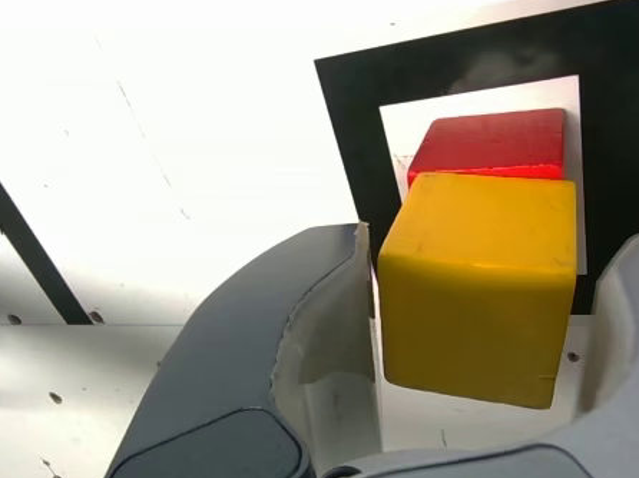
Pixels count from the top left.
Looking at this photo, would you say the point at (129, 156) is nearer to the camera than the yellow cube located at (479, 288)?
Nope.
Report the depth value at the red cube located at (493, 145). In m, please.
0.153 metres.
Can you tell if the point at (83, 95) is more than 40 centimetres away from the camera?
Nope.
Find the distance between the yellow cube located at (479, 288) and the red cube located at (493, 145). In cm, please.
5.7 centimetres.
